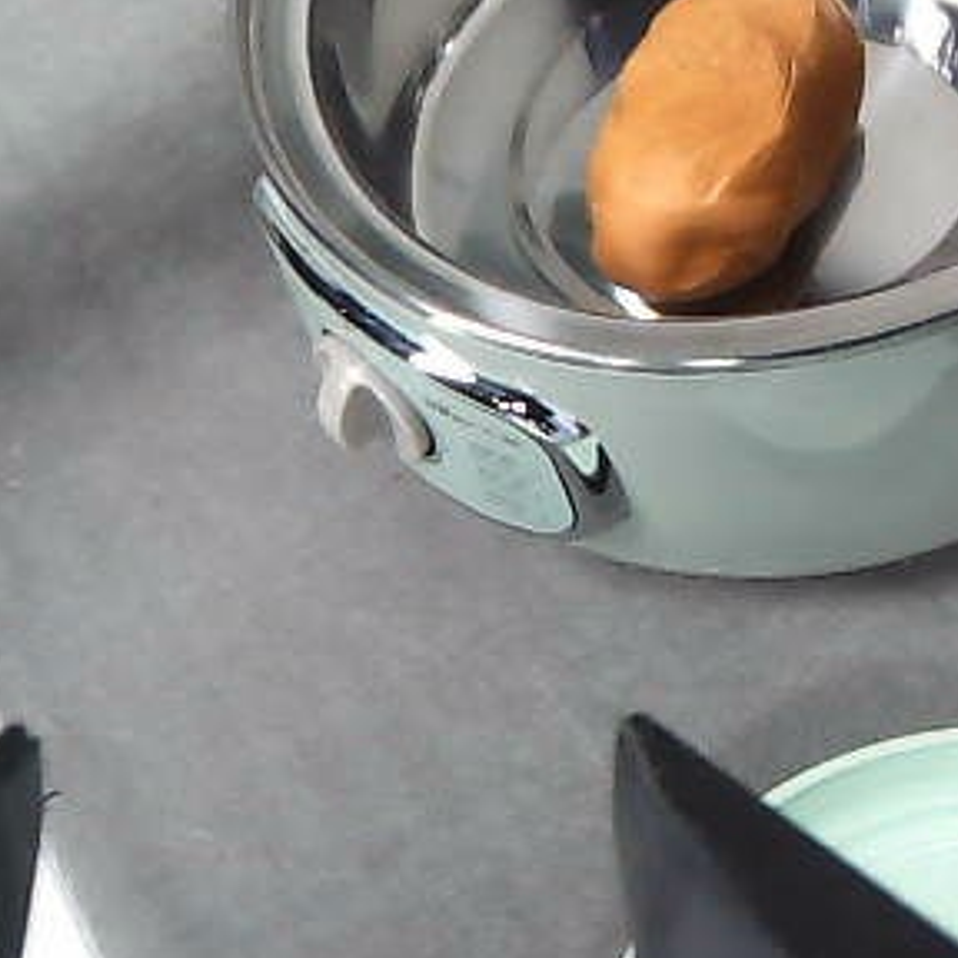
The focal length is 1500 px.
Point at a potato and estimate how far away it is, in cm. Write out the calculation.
Location: (726, 124)
Edges: (621, 75), (829, 193)
Apparent size = sqrt((829 - 621)**2 + (193 - 75)**2) = 239 px
Actual size ~ 6.0 cm
Depth = focal length * actual size / apparent size = 1500 * 6.0 / 239 = 37.7 cm
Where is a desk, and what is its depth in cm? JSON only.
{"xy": [98, 420], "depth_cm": 50.1}
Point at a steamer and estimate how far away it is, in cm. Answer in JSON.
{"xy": [793, 434], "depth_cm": 31.5}
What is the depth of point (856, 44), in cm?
37.8
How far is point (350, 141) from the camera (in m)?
0.385
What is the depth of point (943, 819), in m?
0.359
